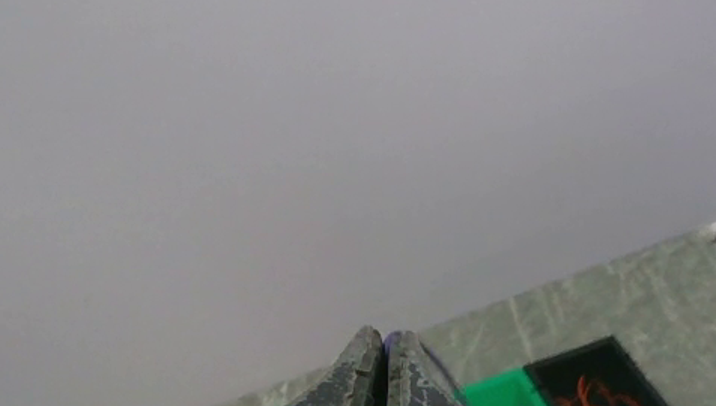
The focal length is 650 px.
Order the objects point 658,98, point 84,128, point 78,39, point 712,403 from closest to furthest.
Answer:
point 78,39
point 84,128
point 712,403
point 658,98

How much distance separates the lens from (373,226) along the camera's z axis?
2.473 feet

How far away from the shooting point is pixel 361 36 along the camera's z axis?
624mm

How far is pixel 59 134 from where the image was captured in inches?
23.12

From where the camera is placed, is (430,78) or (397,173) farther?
(397,173)

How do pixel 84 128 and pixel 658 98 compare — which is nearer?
pixel 84 128

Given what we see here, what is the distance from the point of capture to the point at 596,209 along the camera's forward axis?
866 millimetres

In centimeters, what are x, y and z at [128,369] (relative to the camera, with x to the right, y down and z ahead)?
(-25.9, 19.0, 74.8)

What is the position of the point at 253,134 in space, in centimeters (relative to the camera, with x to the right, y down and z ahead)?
(-9.9, -6.4, 64.5)

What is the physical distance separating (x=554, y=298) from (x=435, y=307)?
0.569ft

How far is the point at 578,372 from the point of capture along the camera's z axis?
72.5 cm

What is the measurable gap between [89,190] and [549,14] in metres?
0.48

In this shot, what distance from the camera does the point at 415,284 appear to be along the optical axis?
0.83 meters

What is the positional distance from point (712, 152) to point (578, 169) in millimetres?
230

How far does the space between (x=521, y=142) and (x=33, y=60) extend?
1.628 feet

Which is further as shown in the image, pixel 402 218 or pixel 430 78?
pixel 402 218

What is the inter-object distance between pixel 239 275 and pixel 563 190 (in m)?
0.42

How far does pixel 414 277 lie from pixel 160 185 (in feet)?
1.10

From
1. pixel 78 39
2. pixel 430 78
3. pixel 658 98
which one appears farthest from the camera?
pixel 658 98

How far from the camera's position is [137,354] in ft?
2.44

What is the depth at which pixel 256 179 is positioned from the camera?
0.67m

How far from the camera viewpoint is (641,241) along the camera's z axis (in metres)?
0.94

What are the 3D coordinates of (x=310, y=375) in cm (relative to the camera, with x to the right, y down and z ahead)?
(-6.1, 22.5, 84.0)
